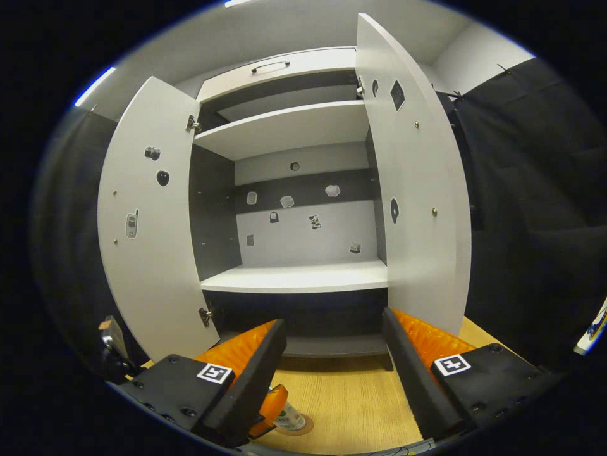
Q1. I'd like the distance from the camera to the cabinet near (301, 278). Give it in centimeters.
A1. Looks like 50.5 cm.

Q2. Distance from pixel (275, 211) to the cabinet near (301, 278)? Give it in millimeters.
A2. I'd say 320 mm.

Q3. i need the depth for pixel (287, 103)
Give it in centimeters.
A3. I'd estimate 56.7 cm.

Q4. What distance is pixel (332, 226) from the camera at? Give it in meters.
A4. I'd estimate 0.690 m.

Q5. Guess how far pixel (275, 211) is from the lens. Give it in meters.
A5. About 0.724 m from the camera.

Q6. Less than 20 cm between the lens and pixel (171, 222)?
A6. No

